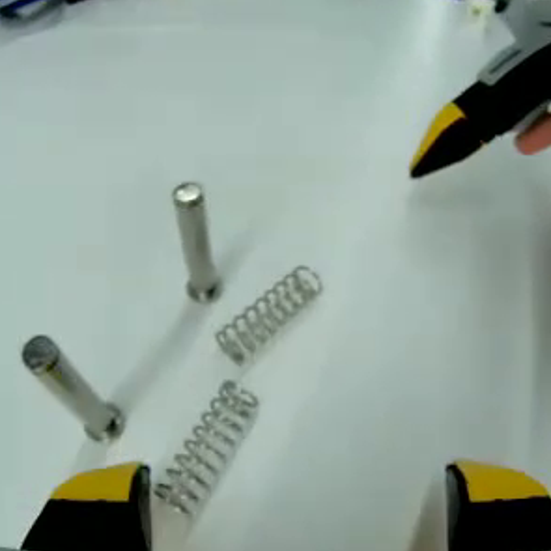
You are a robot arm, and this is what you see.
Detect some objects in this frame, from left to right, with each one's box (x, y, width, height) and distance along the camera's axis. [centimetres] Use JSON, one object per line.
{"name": "metal pin", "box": [22, 334, 101, 107], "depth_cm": 12.5}
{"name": "metal spring", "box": [153, 381, 107, 136], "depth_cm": 12.9}
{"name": "metal pin", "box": [174, 183, 46, 120], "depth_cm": 16.9}
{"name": "metal spring", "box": [215, 265, 108, 99], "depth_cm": 16.6}

